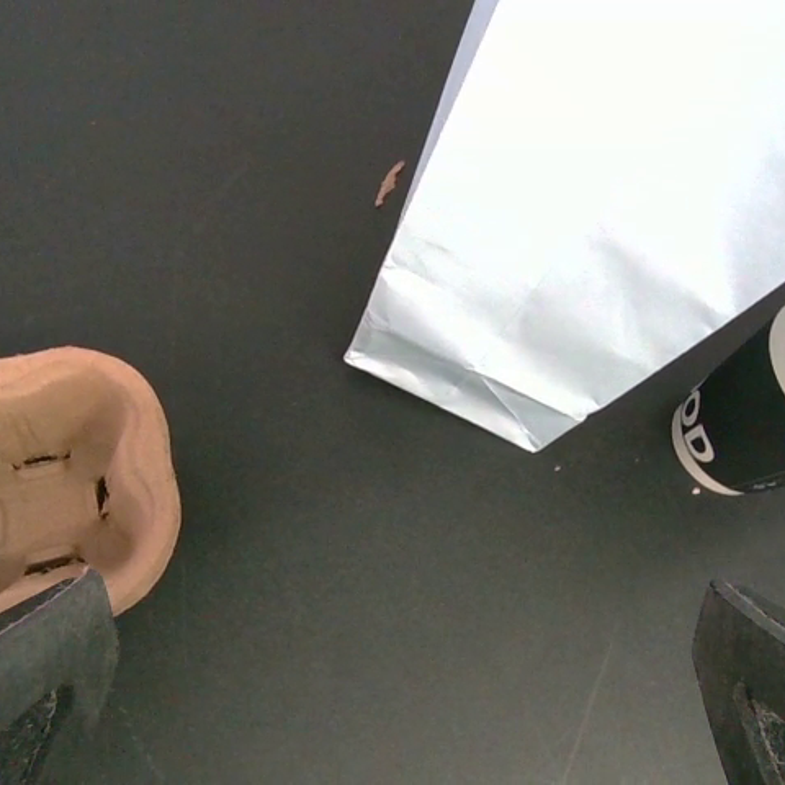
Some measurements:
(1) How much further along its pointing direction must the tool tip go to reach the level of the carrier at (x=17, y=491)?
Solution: Approximately 5.7 in
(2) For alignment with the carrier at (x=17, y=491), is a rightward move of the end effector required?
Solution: No
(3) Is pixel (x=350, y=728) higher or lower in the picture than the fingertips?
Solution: Lower
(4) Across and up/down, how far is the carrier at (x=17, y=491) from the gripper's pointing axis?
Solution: Left 6.3 in, then down 3.0 in
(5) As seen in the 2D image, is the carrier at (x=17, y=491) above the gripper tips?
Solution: Yes
